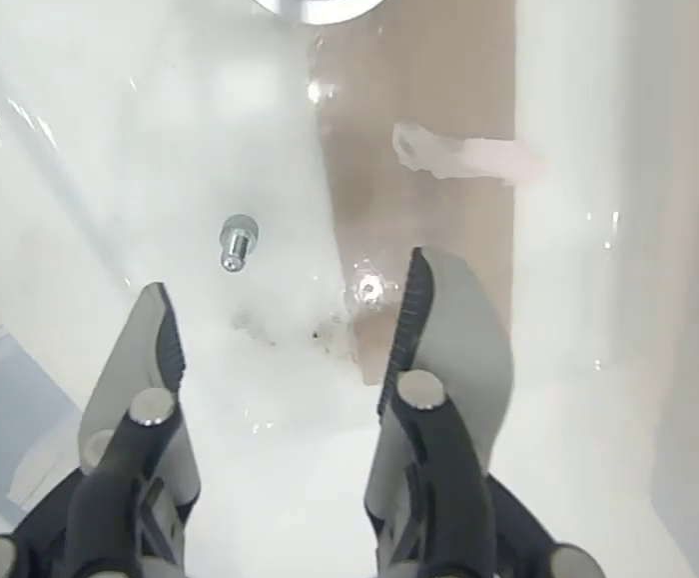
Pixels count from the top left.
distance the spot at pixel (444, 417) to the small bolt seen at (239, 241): 4 inches
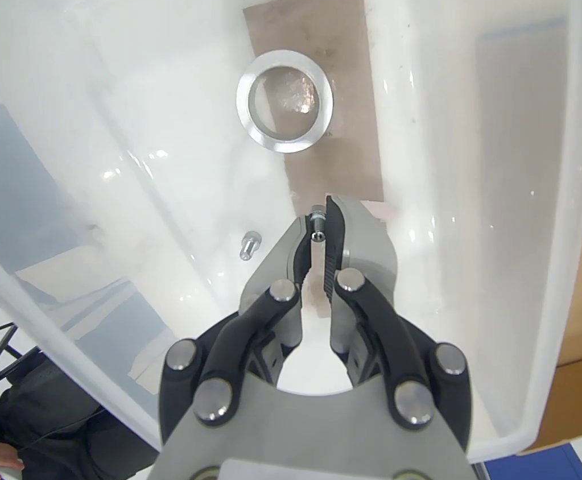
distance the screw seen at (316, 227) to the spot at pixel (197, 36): 5 inches
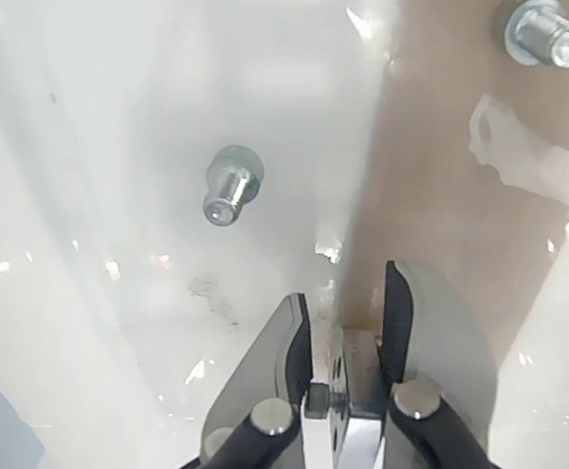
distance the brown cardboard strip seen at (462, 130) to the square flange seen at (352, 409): 3 inches
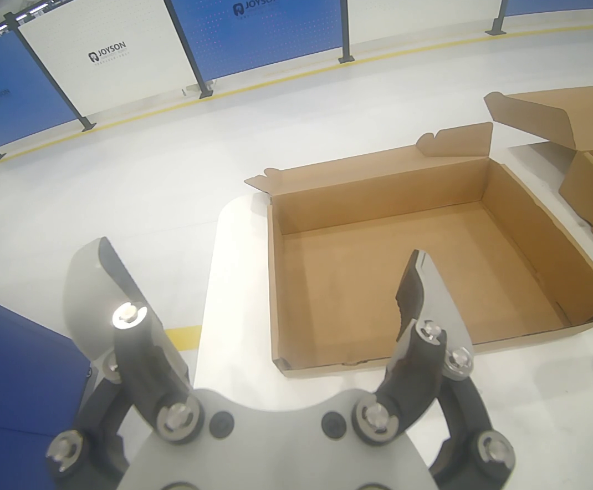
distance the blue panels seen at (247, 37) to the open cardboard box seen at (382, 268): 118 inches
